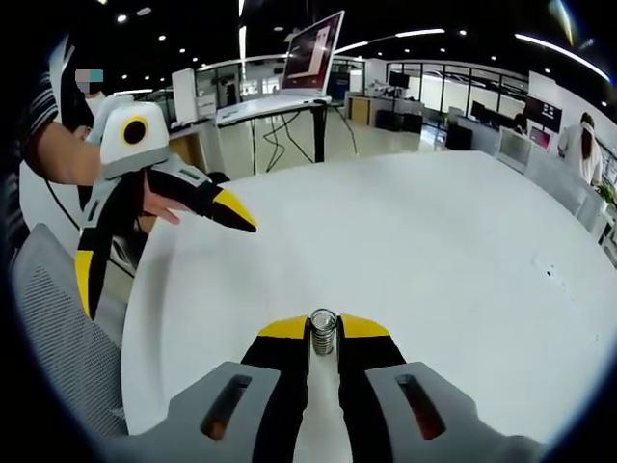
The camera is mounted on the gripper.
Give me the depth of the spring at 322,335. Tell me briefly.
11.8 cm, roughly.

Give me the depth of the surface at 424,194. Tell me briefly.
35.0 cm, roughly.

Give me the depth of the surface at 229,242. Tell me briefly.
26.0 cm, roughly.

